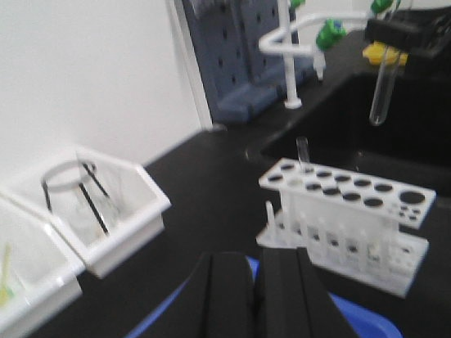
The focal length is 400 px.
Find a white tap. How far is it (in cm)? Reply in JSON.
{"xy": [294, 49], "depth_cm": 80.4}
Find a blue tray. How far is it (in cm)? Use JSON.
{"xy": [367, 327], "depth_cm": 43.8}
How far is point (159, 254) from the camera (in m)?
0.63
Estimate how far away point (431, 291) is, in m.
0.49
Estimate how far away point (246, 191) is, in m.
0.74
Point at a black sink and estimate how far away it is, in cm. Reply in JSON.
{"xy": [425, 123], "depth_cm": 106.0}
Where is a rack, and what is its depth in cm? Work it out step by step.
Position in the image: (351, 221)
Edge pixels: (282, 210), (427, 246)
Apparent size = sqrt((427 - 282)**2 + (246 - 210)**2) = 149 px
True size ~ 20.1 cm
Distance = focal length * true size / apparent size = 400 * 20.1 / 149 = 54.0 cm
